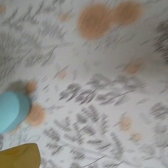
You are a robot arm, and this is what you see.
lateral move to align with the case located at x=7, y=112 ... Left: 120 mm
